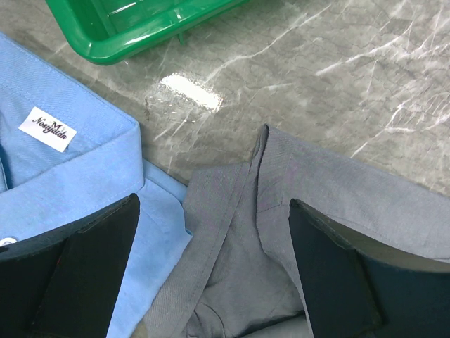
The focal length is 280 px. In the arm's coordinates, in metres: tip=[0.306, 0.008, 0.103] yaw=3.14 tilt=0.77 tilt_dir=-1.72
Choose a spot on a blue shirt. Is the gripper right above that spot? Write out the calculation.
Blue shirt: at (50, 188)
Going straight down, the gripper lands at: (204, 180)
Gap right in the picture ~ -0.112 m
Gap up in the picture ~ -0.002 m
Picture right, in the arm's axes = (cos(yaw), sin(yaw)) = (cos(3.14), sin(3.14)) = (-1.000, 0.002)
Picture up, in the arm's axes = (-sin(yaw), cos(yaw)) = (-0.002, -1.000)
Move = gap right * picture right + gap up * picture up = -0.112 * (-1.000, 0.002) + (-0.002) * (-0.002, -1.000) = (0.112, 0.002) m
Goal = tip + move = (0.306, 0.008) + (0.112, 0.002) = (0.418, 0.010) m
Distance to move = sqrt(0.112**2 + 0.002**2) = 0.112 m
Lined up (within 0.02 m)? 0.112 >= 0.02, so no
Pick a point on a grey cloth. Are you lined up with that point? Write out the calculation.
Grey cloth: at (233, 284)
Going straight down, the gripper lands at: (204, 180)
Gap right in the picture ~ 0.028 m
Gap up in the picture ~ -0.101 m
Picture right, in the arm's axes = (cos(yaw), sin(yaw)) = (cos(3.14), sin(3.14)) = (-1.000, 0.002)
Picture up, in the arm's axes = (-sin(yaw), cos(yaw)) = (-0.002, -1.000)
Move = gap right * picture right + gap up * picture up = 0.028 * (-1.000, 0.002) + (-0.101) * (-0.002, -1.000) = (-0.028, 0.101) m
Goal = tip + move = (0.306, 0.008) + (-0.028, 0.101) = (0.278, 0.109) m
Distance to move = sqrt((-0.028)**2 + 0.101**2) = 0.105 m
Lined up (within 0.02 m)? 0.105 >= 0.02, so no
